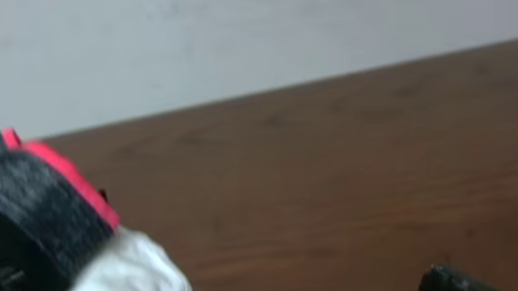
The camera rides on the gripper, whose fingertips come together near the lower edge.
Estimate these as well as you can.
Forward distance along the gripper's axis, fingertips to the white garment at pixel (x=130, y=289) in mm? Roughly is fine. Reply in plain English. -> The forward offset of the white garment from the gripper's fingertips along the gripper's pointing direction is 110 mm.
Left or right: which way must the jaws travel to line up with the white garment? Reply in plain English. -> In this image, the white garment sits on the gripper's left.
